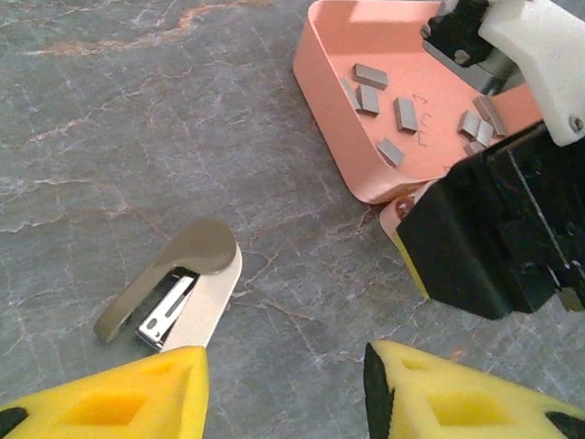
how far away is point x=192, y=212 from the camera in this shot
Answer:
8.7 inches
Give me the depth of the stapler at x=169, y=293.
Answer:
7.1 inches
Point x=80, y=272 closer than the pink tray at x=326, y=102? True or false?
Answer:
true
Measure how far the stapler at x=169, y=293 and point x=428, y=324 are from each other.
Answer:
5.7 inches
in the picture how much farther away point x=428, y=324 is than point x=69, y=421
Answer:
7.1 inches
